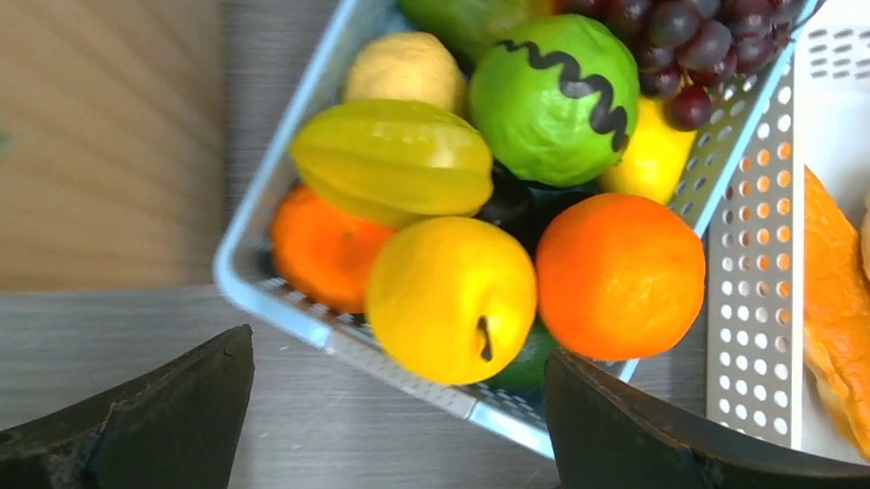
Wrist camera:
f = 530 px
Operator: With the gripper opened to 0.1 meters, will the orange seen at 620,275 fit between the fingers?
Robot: Yep
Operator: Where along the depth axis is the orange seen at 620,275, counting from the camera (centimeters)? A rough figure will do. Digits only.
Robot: 22
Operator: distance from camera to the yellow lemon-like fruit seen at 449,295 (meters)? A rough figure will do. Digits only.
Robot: 0.22
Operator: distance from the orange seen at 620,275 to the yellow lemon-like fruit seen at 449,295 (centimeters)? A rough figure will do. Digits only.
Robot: 7
